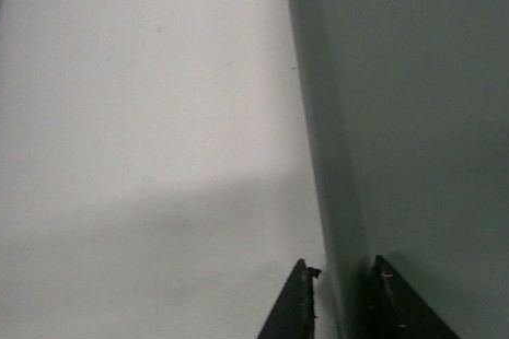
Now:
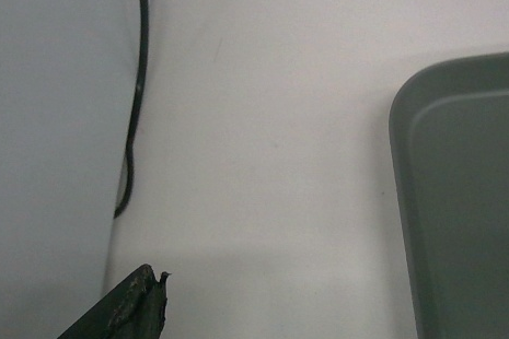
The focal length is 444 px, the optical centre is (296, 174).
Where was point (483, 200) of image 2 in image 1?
[483, 45]
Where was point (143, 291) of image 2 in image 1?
on the gripper
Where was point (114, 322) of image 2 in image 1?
on the gripper
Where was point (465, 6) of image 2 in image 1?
out of view
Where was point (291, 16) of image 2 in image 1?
out of view
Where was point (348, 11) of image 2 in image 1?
out of view
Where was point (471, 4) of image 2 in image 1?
out of view
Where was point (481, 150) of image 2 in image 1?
out of view
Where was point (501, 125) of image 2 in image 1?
out of view
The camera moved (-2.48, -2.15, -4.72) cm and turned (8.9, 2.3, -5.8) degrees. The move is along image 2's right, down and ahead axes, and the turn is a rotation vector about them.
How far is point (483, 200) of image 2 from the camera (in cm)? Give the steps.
Same point in image 1: (483, 45)
Lens distortion: small
Without the rotation = (483, 45) rotated by (-8.9, -2.3, 5.8) degrees = (465, 136)
Shift in y = 136 - 200 = -64 px
Pixels from centre = 136 - 174 = -38 px
Depth = (focal length * move down - pixels from centre * move ahead) / shift = (444 * (-2.15) - (-38) * (-4.72)) / (-64) = (-954.6 - 179.36) / (-64) = -1133.96 / (-64) = 17.7 cm
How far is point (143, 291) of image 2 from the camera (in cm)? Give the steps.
Same point in image 1: it moves with the camera, so can't triangulate
Depth ~ 9.1 cm
